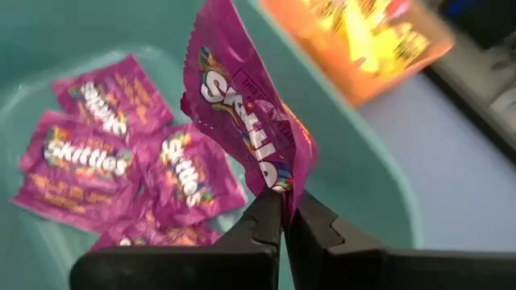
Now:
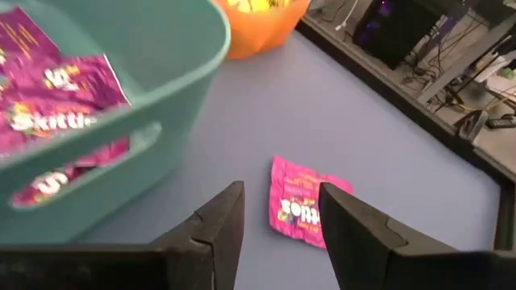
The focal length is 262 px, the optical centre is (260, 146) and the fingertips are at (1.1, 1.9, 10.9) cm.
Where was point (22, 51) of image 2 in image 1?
[140, 117]
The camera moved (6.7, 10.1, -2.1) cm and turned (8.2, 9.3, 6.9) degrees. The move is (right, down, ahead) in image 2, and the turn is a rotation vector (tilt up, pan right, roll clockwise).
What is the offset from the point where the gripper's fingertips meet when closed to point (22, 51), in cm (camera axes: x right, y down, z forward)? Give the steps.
In image 1: (140, 117)
Lens distortion: small
Without the rotation = (140, 117) rotated by (-8.2, -9.3, -6.9) degrees = (84, 172)
Shift in y = 172 - 51 = 121 px
Pixels from centre = 172 - 146 = 26 px
Depth = (focal length * move down - pixels from centre * move ahead) / shift = (262 * 10.1 - 26 * (-2.1)) / 121 = (2646.2 - (-54.6)) / 121 = 2700.8 / 121 = 22.3 cm
Right of the camera = (x - centre x) * depth / focal length = (22 - 260) * 22.3 / 262 = -20.3 cm
Down from the camera = (y - centre y) * depth / focal length = (51 - 146) * 22.3 / 262 = -8.1 cm
From the fingertips = (right, down, depth) - fingertips = (-20.3, -8.1, 22.3) - (1.1, 1.9, 10.9) = (-21.4, -10.0, 11.4) cm
Between the fingers? no
